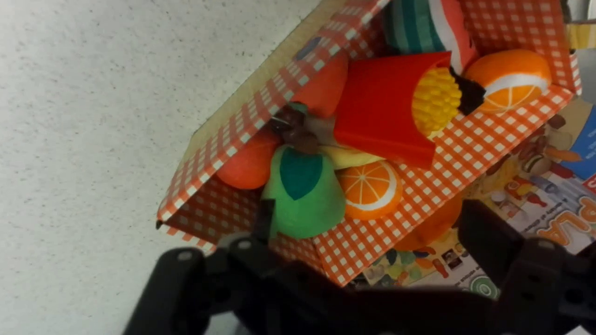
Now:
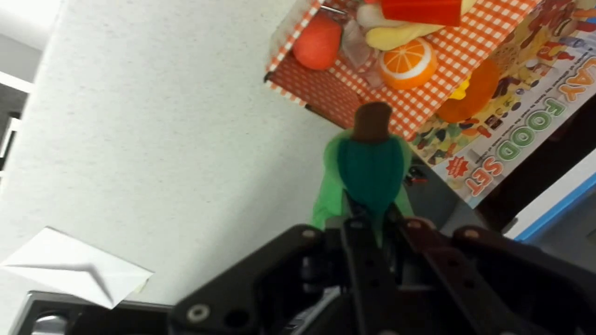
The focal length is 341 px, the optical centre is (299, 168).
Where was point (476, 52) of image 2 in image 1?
[442, 188]
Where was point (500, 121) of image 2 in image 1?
[459, 260]
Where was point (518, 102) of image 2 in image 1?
hidden
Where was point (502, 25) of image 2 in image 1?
[473, 163]
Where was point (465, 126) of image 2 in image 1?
[419, 254]
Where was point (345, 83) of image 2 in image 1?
hidden
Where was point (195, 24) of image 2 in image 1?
[78, 113]
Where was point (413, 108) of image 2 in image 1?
[362, 239]
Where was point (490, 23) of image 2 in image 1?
[459, 156]
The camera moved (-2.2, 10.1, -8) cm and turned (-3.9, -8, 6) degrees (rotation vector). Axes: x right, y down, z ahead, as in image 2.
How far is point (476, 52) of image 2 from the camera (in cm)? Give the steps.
In image 1: (442, 188)
Lens distortion: small
Corrected for the turn = (442, 188) rotated by (3.9, 8, -6) degrees = (502, 147)
Disparity in y = 147 - 52 = 95 px
Pixels from centre = 147 - 168 = -21 px
Depth = (focal length · move down - pixels from centre · move ahead) / disparity = (341 · 10.1 - (-21) · (-8)) / 95 = (3444.1 - 168) / 95 = 3276.1 / 95 = 34.5 cm
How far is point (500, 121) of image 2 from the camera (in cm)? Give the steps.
In image 1: (459, 260)
Lens distortion: small
Corrected for the turn = (459, 260) rotated by (3.9, 8, -6) degrees = (527, 221)
Disparity in y = 221 - 121 = 100 px
Pixels from centre = 221 - 168 = 53 px
Depth = (focal length · move down - pixels from centre · move ahead) / disparity = (341 · 10.1 - 53 · (-8)) / 100 = (3444.1 - (-424)) / 100 = 3868.1 / 100 = 38.7 cm
